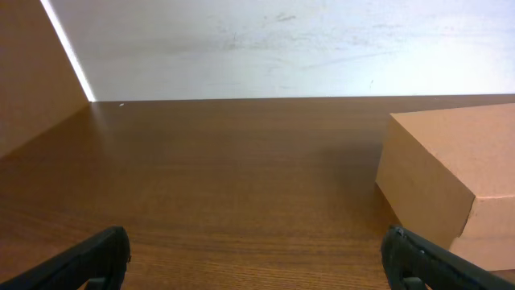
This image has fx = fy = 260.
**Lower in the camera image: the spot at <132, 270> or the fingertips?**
The spot at <132, 270>

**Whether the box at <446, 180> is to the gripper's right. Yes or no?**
Yes

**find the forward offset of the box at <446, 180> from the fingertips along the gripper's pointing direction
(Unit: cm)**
Roughly 10.6 centimetres

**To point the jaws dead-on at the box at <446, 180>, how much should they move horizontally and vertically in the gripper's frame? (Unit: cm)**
15.3 centimetres right, then 4.5 centimetres down

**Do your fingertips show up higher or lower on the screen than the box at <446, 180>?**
Lower

